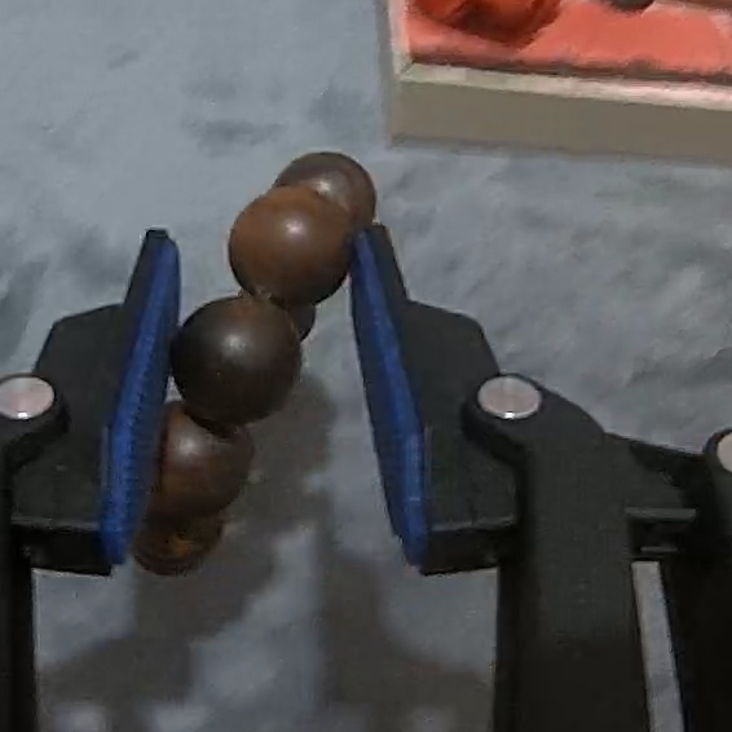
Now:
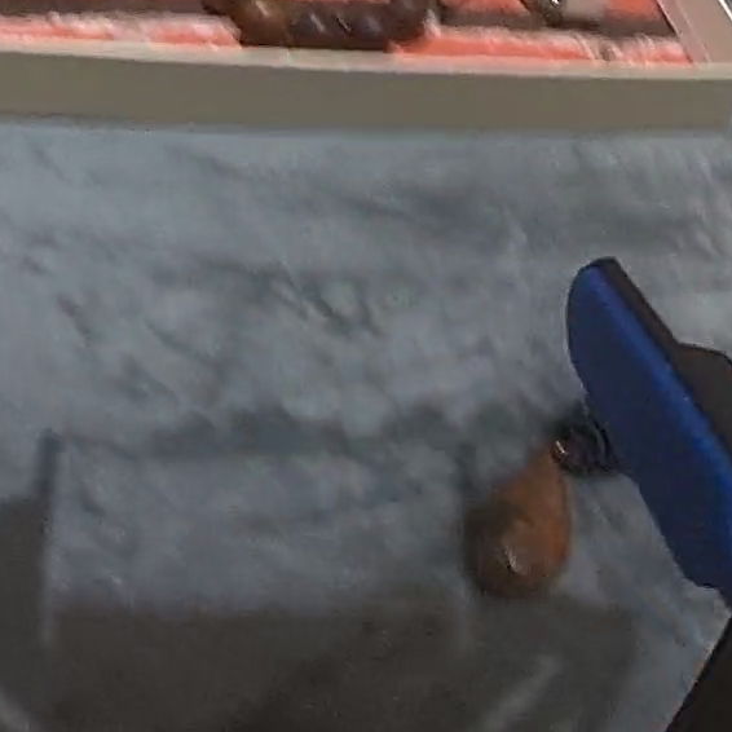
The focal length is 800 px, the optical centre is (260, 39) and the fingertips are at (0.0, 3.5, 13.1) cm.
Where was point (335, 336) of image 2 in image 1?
out of view
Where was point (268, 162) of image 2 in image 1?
[707, 183]
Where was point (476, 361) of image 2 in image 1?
out of view
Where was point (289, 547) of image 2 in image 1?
out of view
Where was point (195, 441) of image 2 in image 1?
[724, 367]
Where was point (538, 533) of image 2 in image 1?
out of view
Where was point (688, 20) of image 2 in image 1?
out of view
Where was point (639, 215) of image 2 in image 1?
out of view
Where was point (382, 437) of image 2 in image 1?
out of view
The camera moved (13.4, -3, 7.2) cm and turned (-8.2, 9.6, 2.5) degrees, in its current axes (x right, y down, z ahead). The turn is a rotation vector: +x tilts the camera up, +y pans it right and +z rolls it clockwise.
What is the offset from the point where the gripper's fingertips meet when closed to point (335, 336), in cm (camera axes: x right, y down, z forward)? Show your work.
In image 1: out of view, so can't triangulate
Estimated depth ≈ 20.5 cm
Right of the camera ≈ 2.0 cm
Down from the camera ≈ 8.1 cm
From the fingertips = (right, down, depth) − fingertips = (2.0, 8.1, 20.5) − (0.0, 3.5, 13.1) = (2.0, 4.6, 7.4) cm
Is that point where the fingertips would close? no
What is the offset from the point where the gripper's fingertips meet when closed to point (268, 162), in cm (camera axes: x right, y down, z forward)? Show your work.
In image 1: (707, 183)
Lens distortion: too large to triangulate
Estimated depth ≈ 24.7 cm
Right of the camera = (x − centre x) × depth / focal length = (268 − 260) × 24.7 / 800 = 0.2 cm
Down from the camera = (y − centre y) × depth / focal length = (162 − 39) × 24.7 / 800 = 3.8 cm
From the fingertips = (right, down, depth) − fingertips = (0.2, 3.8, 24.7) − (0.0, 3.5, 13.1) = (0.2, 0.3, 11.6) cm
Is that point where the fingertips would close? no
